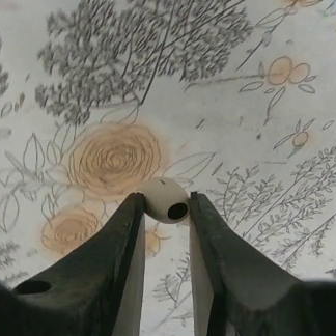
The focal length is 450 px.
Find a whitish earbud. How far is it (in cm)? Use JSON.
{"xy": [166, 199], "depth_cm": 14.8}
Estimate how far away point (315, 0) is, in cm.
17.1
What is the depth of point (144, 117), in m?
0.179
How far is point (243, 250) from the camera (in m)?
0.093
